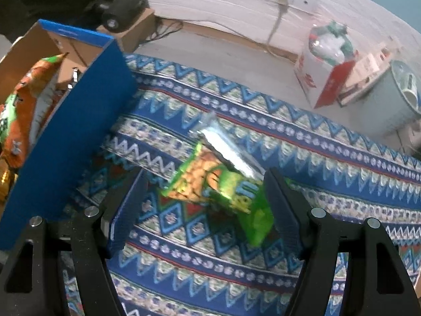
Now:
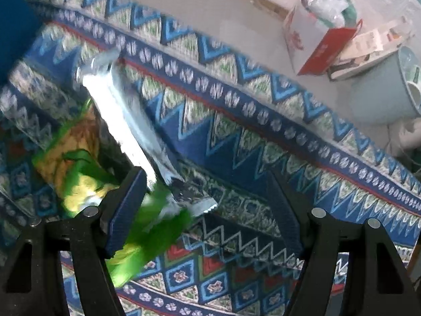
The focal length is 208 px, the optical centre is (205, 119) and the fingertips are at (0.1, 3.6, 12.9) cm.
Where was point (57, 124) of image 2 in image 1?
[178, 160]
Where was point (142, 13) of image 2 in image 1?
[224, 83]
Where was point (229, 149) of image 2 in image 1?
[292, 161]
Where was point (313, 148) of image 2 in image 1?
[339, 151]
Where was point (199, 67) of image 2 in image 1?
[269, 115]
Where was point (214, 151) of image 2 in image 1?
[285, 164]
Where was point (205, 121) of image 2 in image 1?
[276, 146]
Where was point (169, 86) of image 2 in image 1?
[253, 129]
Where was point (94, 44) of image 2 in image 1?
[195, 105]
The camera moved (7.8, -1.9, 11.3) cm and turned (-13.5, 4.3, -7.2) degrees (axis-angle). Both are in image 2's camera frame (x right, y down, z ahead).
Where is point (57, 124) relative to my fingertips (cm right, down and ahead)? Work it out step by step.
Match in image 1: (178, 160)
Lens distortion: too large to triangulate
Depth ≈ 15.4 cm
Right of the camera ≈ -13.5 cm
Down from the camera ≈ 0.5 cm
Offset = (right, down, depth) - fingertips = (-13.5, 0.5, 15.4) - (0.1, 3.6, 12.9) = (-13.6, -3.1, 2.5) cm
Would closing now pinch that exact spot? no
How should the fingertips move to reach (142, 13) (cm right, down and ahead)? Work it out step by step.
Match in image 1: (224, 83)
Lens distortion: too large to triangulate
Depth ≈ 17.4 cm
Right of the camera ≈ -6.1 cm
Down from the camera ≈ -10.1 cm
Offset = (right, down, depth) - fingertips = (-6.1, -10.1, 17.4) - (0.1, 3.6, 12.9) = (-6.2, -13.7, 4.5) cm
Would closing now pinch that exact spot? no
